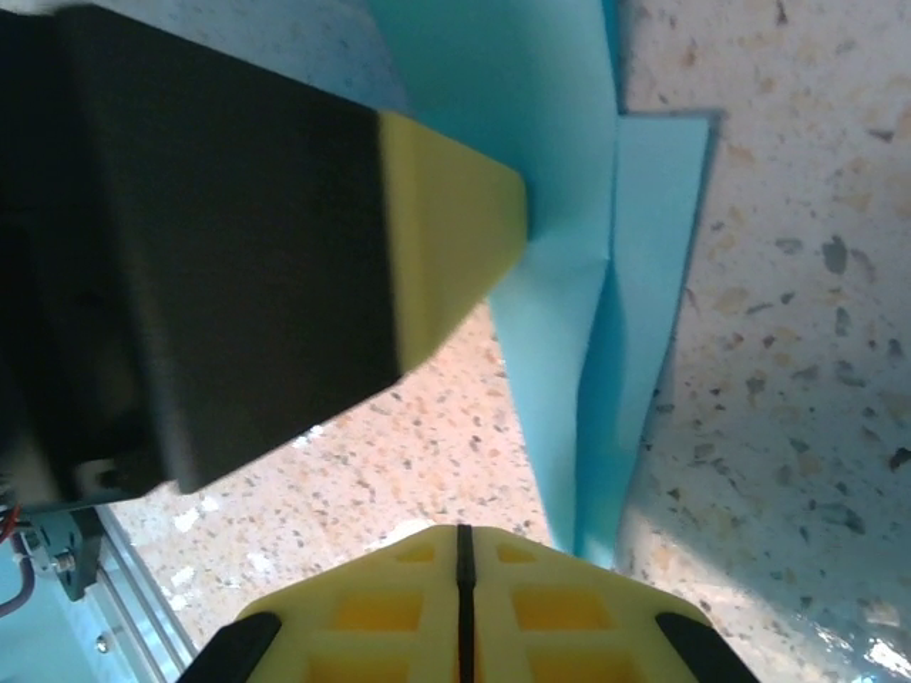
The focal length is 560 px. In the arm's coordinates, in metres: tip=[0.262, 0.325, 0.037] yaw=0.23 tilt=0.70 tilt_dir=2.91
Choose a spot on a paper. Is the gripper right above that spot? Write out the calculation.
Paper: pixel (510, 77)
Where the gripper would land: (543, 498)
Offset right in the picture ~ -0.005 m
Offset up in the picture ~ 0.080 m
Picture right, in the arm's axes = (cos(yaw), sin(yaw)) = (cos(0.23), sin(0.23)) = (0.974, 0.228)
Picture up, in the arm's axes = (-sin(yaw), cos(yaw)) = (-0.228, 0.974)
Move = offset right * picture right + offset up * picture up = -0.005 * (0.974, 0.228) + 0.080 * (-0.228, 0.974) = (-0.023, 0.077) m
New position = tip + move = (0.262, 0.325) + (-0.023, 0.077) = (0.239, 0.402) m
Distance to move = sqrt((-0.023)**2 + 0.077**2) = 0.080 m
Lined up (within 0.02 m)? 0.080 >= 0.02, so no
